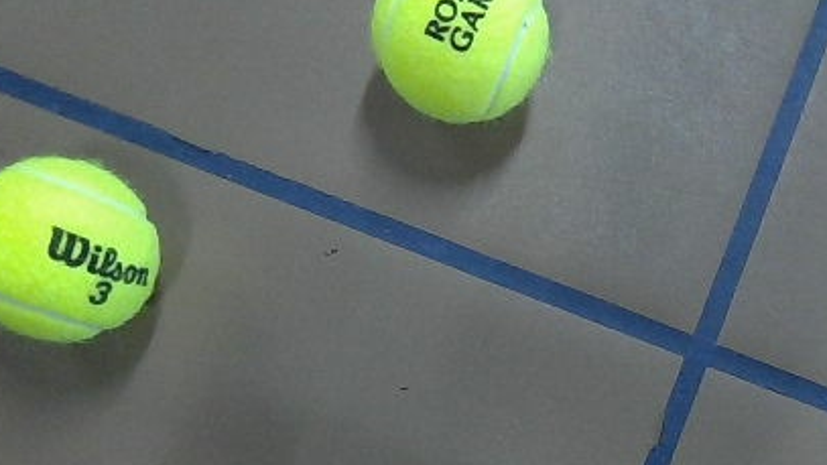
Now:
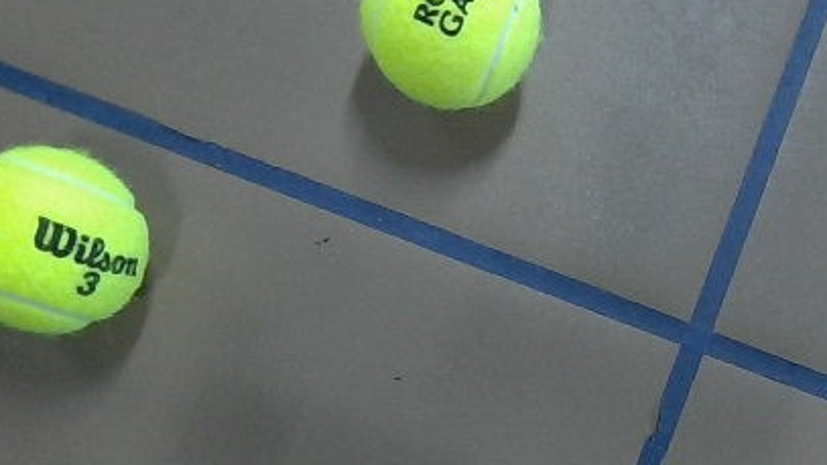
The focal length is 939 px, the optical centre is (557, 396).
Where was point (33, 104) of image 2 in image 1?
[46, 115]
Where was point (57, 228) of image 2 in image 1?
[71, 238]
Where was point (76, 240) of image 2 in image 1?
[89, 250]
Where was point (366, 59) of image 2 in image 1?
[377, 73]
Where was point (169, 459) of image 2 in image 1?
out of view
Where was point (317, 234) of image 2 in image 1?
[326, 245]
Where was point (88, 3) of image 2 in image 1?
[101, 15]
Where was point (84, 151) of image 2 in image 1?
[97, 162]
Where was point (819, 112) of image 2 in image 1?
[823, 128]
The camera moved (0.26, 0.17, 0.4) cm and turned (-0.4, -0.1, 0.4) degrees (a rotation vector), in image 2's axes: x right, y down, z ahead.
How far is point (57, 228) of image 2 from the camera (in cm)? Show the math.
In image 1: (71, 238)
Lens distortion: small
With the camera's turn undone = (71, 238) rotated by (0.4, 0.1, -0.4) degrees = (71, 235)
Shift in x = 71 - 57 = 14 px
Pixels from centre = 71 - 557 = -486 px
Depth = (focal length * move right - pixels from centre * move ahead) / shift = (939 * 0.26 - (-486) * 0.4) / 14 = (244.14 - (-194.4)) / 14 = 438.54 / 14 = 31.3 cm
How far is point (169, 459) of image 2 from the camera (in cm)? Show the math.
In image 1: out of view, so can't triangulate
Depth: about 37.8 cm
